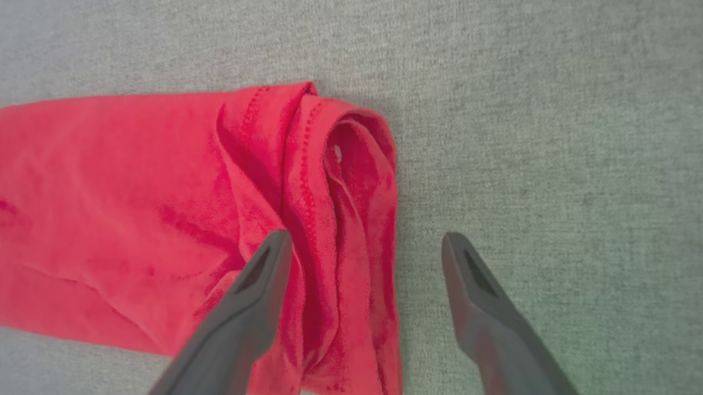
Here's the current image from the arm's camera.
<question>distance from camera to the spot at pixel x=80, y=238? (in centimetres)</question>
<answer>Around 18.4cm</answer>
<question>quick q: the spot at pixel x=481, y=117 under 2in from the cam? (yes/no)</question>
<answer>No</answer>
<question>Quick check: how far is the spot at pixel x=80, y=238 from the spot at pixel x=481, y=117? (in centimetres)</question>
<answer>Around 18.8cm</answer>
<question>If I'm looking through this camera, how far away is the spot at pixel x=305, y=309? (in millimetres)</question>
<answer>Around 135mm</answer>
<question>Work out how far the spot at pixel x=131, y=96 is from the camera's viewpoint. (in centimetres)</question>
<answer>Around 18.1cm</answer>
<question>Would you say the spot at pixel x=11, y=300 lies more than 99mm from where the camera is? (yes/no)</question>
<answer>Yes</answer>
